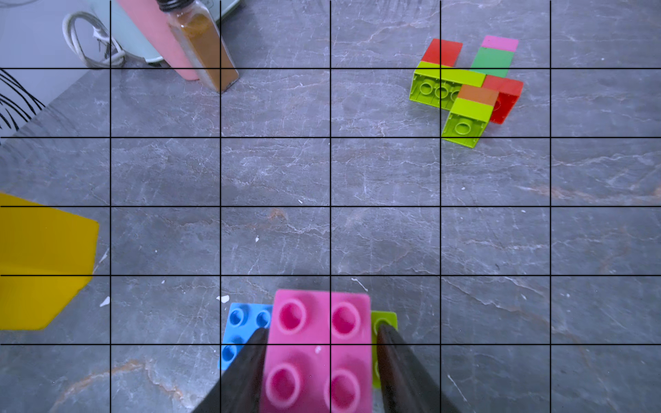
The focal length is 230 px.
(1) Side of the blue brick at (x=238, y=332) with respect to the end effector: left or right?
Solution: Left.
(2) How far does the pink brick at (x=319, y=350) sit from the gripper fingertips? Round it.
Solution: 1 inch.
